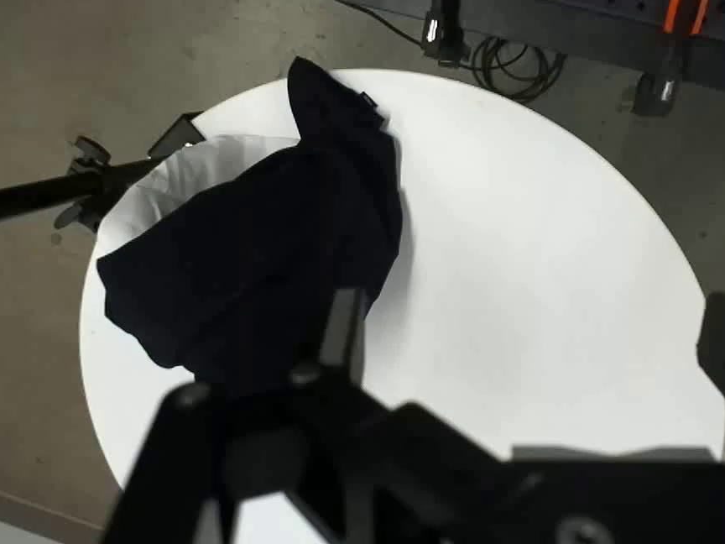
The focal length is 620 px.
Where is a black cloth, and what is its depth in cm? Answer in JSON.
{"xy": [221, 282], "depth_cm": 57.1}
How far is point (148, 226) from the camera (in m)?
0.591
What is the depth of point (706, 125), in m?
1.378
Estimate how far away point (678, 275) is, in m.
0.693
